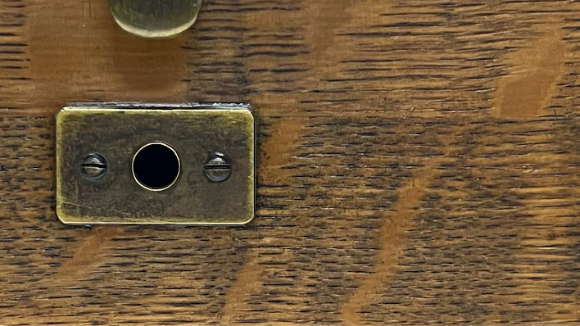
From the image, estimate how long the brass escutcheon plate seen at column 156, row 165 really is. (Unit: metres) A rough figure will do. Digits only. 0.03
